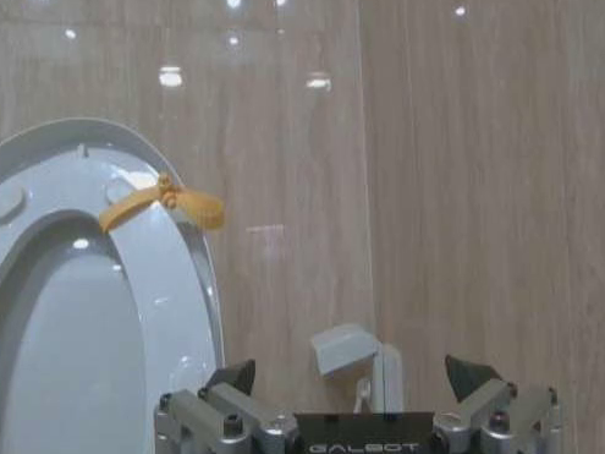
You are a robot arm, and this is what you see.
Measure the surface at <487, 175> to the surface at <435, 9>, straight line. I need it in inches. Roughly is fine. Estimated: 8 inches.
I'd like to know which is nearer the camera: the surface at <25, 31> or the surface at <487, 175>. The surface at <487, 175>.
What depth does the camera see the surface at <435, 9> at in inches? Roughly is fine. About 20 inches.
